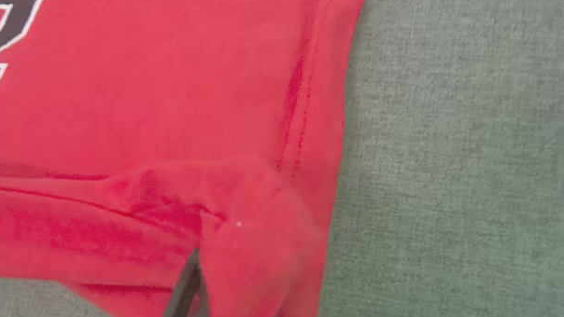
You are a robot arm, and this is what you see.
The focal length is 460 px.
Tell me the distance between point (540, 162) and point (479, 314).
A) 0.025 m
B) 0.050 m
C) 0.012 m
B) 0.050 m
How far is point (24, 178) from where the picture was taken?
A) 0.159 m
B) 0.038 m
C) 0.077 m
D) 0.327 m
A) 0.159 m
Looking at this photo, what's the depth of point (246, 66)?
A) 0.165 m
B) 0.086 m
A) 0.165 m
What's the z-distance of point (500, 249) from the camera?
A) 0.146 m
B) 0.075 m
A) 0.146 m
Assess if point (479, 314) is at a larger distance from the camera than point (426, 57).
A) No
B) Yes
A) No
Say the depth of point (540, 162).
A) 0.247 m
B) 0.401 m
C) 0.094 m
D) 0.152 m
D) 0.152 m
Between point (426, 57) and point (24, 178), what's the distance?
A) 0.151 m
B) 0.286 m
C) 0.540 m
A) 0.151 m
